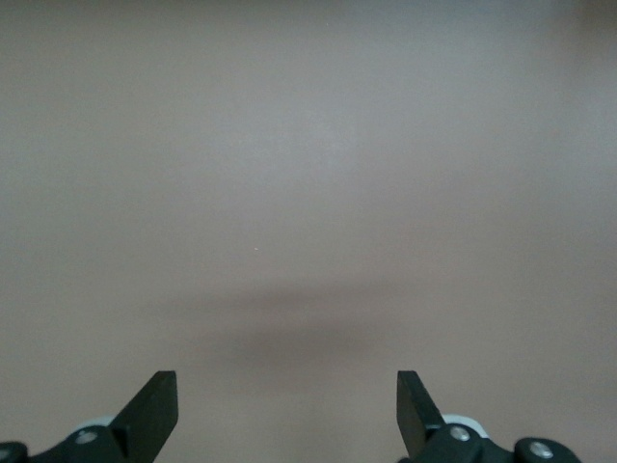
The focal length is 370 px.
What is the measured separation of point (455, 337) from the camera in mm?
644

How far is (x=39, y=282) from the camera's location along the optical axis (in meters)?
0.599

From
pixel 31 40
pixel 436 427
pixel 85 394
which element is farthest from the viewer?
pixel 85 394

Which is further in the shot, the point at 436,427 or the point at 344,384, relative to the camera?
the point at 344,384

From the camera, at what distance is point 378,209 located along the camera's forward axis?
0.616m

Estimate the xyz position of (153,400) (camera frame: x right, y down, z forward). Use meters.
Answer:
(-0.055, 0.057, 0.129)

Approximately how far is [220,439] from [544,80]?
813mm

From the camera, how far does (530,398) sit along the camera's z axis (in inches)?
26.04

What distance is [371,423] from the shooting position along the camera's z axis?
650 millimetres

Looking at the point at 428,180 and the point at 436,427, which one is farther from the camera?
the point at 428,180

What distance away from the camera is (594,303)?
0.651 metres

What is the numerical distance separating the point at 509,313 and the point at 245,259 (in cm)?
46.3

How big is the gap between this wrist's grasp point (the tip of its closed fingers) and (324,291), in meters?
0.463

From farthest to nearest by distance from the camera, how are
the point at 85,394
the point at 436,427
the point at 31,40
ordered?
the point at 85,394
the point at 31,40
the point at 436,427

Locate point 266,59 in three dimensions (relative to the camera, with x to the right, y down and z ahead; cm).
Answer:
(-7.1, -27.7, 58.5)

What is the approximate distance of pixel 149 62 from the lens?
577mm

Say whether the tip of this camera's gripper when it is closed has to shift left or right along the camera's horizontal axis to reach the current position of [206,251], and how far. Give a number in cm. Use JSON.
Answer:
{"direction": "left", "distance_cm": 16.0}

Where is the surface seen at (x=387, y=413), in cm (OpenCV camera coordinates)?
(13.2, 31.1, 65.0)

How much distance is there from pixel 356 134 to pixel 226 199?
23.4 cm

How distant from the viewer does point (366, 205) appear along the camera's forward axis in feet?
2.017

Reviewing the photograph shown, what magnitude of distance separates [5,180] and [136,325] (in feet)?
1.000

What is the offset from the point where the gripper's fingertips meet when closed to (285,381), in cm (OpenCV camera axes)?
(-3.3, 18.6, 47.1)

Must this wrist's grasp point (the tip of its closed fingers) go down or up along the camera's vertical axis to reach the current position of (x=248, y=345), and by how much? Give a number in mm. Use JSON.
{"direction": "down", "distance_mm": 123}

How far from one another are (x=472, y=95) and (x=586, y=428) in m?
0.627

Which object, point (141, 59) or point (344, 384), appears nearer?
point (141, 59)

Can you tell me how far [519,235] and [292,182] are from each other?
39.5 cm

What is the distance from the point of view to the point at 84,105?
57.8 centimetres
